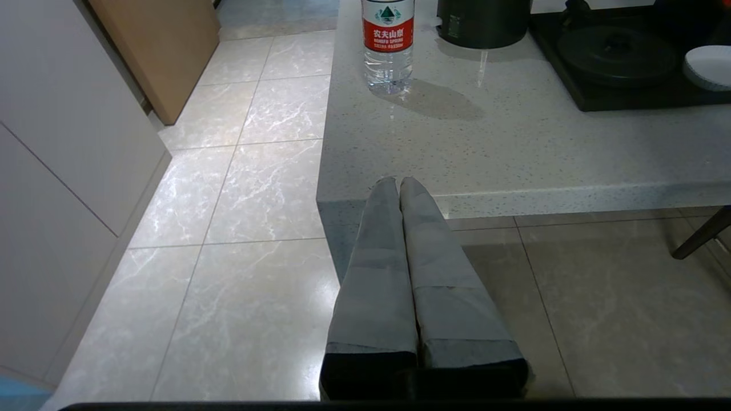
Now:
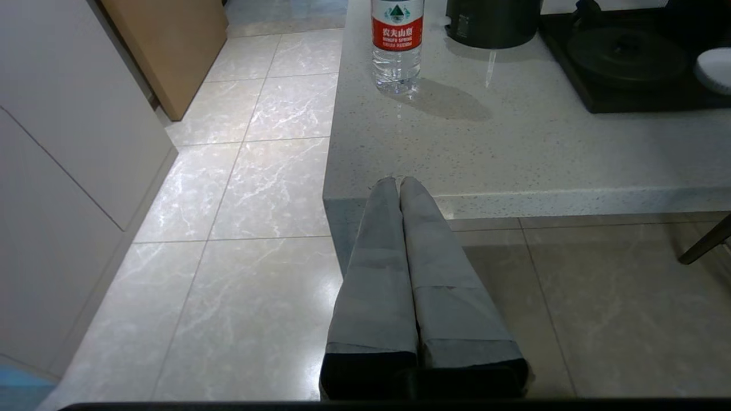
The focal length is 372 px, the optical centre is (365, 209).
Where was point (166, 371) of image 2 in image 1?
[163, 377]
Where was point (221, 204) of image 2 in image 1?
[216, 207]
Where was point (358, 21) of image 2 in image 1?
[350, 23]
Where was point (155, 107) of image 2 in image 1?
[148, 112]
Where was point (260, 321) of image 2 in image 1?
[257, 325]
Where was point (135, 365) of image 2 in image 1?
[131, 372]
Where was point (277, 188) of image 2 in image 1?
[272, 191]
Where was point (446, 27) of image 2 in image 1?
[438, 28]
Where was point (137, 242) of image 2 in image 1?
[132, 247]
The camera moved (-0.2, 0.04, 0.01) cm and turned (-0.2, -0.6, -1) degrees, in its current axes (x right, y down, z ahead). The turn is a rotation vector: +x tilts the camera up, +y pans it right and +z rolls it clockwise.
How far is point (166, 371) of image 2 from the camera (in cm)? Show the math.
Match in image 1: (163, 377)
Lens distortion: small
Corrected for the turn = (163, 377) rotated by (0.2, 0.6, 1) degrees = (165, 371)
Disparity in x = 165 − 166 = -1 px, too small to triangulate
Depth by eye ≈ 112.8 cm
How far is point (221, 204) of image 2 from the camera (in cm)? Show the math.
Match in image 1: (216, 207)
Lens distortion: small
Corrected for the turn = (216, 207) rotated by (0.2, 0.6, 1) degrees = (221, 203)
Disparity in y = 203 − 204 = -1 px, too small to triangulate
Depth by eye ≈ 157.5 cm
